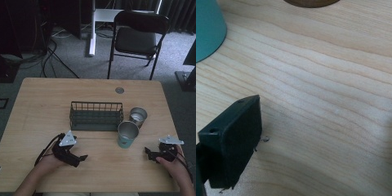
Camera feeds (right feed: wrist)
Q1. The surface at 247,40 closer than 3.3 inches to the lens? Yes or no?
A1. No.

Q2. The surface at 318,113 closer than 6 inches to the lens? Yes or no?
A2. Yes.

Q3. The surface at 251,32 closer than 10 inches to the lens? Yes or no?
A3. Yes.

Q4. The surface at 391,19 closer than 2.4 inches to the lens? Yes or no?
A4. No.

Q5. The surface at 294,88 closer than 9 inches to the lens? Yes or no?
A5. Yes.

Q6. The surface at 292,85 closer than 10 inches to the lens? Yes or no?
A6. Yes.

